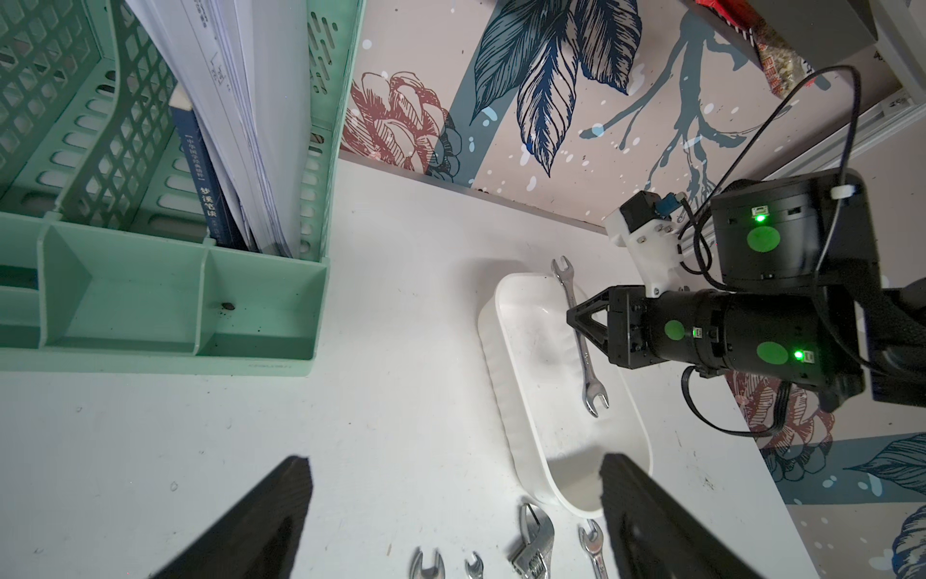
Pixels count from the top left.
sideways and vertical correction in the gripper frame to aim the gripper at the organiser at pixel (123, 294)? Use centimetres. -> left by 25.9 centimetres and down by 3.4 centimetres
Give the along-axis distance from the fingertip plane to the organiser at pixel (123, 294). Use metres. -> approx. 0.159 metres
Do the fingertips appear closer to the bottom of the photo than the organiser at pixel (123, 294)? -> yes
